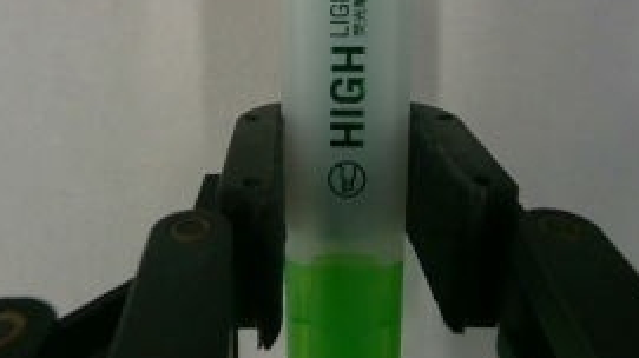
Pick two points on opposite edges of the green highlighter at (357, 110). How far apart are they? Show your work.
True size ≈ 2.1 cm
Endpoints: (284, 110), (409, 110)
Apparent size = 409 − 284 = 125 px
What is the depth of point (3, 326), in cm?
5.6
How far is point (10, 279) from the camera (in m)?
0.151
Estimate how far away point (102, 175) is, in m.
0.148
